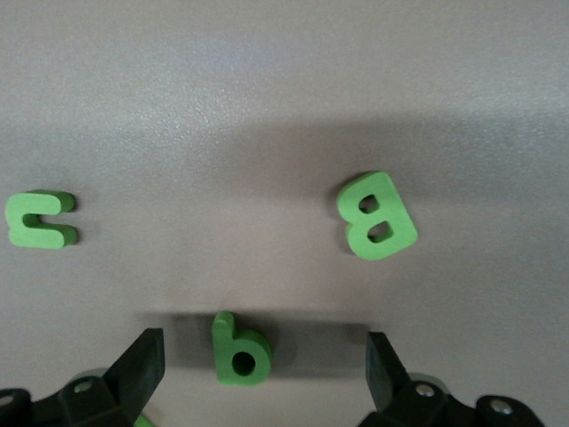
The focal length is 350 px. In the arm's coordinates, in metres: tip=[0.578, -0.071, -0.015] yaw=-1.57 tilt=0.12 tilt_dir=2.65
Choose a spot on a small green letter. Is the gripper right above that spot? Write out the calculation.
Small green letter: at (242, 351)
Where the gripper would land: (265, 347)
Offset right in the image ≈ -0.009 m
Offset up in the image ≈ 0.004 m
Image right, in the arm's axes = (cos(yaw), sin(yaw)) = (cos(-1.57), sin(-1.57)) = (0.001, -1.000)
Image up, in the arm's axes = (-sin(yaw), cos(yaw)) = (1.000, 0.001)
Move = offset right × image right + offset up × image up = -0.009 × (0.001, -1.000) + 0.004 × (1.000, 0.001) = (0.004, 0.009) m
New position = tip + move = (0.578, -0.071) + (0.004, 0.009) = (0.582, -0.062) m
Distance to move = √(0.004² + 0.009²) = 0.010 m
Lined up (within 0.02 m)? 0.010 < 0.02, so yes
